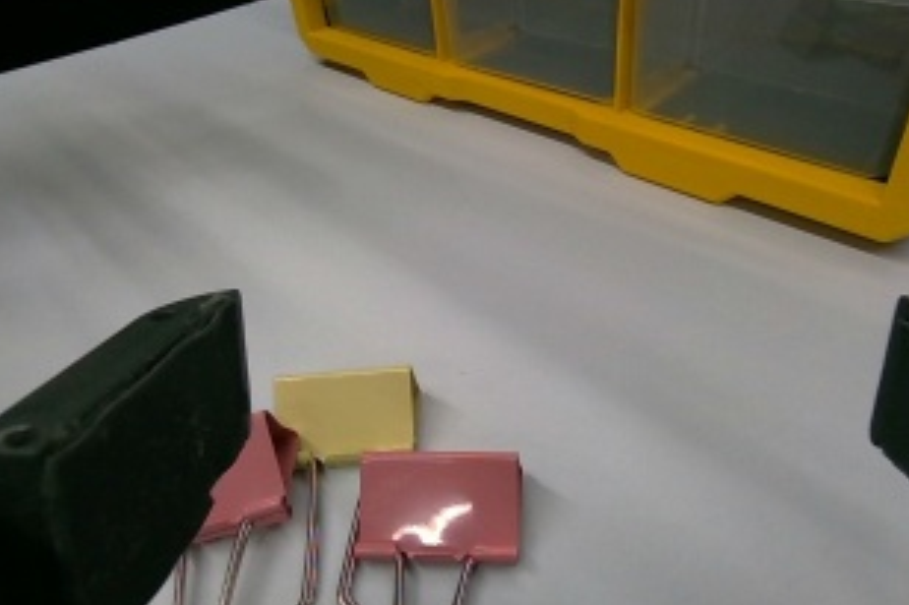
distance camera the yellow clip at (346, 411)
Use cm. 18.8 centimetres
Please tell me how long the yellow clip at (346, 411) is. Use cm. 4.1 centimetres
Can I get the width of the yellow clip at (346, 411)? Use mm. 27 millimetres
